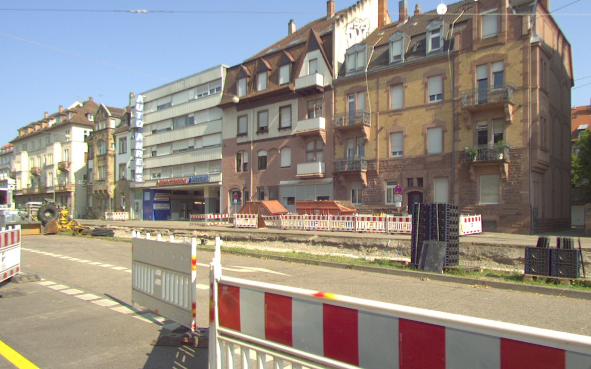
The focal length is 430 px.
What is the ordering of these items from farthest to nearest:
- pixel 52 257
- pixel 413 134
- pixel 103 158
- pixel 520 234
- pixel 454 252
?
pixel 103 158 → pixel 413 134 → pixel 520 234 → pixel 52 257 → pixel 454 252

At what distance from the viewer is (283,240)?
22132mm

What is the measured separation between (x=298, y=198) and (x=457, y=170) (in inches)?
556

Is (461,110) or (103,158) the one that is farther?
(103,158)

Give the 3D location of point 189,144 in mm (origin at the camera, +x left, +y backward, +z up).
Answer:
(11925, -49203, 4423)

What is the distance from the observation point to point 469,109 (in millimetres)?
26736

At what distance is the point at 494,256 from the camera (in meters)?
15.0

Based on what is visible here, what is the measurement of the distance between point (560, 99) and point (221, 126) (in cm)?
3044

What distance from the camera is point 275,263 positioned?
1054 cm

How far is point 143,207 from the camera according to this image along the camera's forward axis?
55.8 meters

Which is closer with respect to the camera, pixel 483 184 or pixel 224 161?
pixel 483 184

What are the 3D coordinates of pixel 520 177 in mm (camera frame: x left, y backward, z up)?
(-13311, -25083, 382)

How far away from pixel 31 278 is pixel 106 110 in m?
59.8

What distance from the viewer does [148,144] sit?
54981mm

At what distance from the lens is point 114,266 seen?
10.6 meters

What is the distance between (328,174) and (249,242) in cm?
1321

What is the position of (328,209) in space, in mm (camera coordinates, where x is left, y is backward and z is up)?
(-2290, -29465, -1681)

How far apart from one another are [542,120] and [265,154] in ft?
76.0

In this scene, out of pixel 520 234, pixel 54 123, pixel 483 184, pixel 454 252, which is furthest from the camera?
pixel 54 123

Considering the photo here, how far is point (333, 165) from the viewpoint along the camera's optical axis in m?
34.7

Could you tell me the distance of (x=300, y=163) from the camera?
37.3m

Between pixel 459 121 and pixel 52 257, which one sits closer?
pixel 52 257

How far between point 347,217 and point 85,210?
6026 cm
